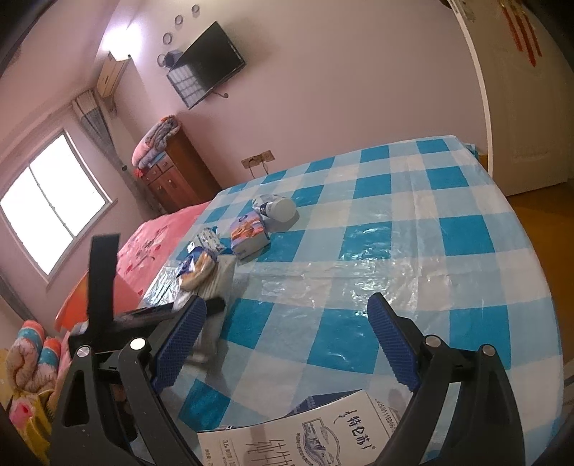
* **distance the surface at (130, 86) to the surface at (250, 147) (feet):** 6
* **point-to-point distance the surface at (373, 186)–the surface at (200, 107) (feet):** 6
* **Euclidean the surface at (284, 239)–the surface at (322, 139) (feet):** 4
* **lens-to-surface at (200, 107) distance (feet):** 5
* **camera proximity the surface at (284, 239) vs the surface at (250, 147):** surface at (284, 239)
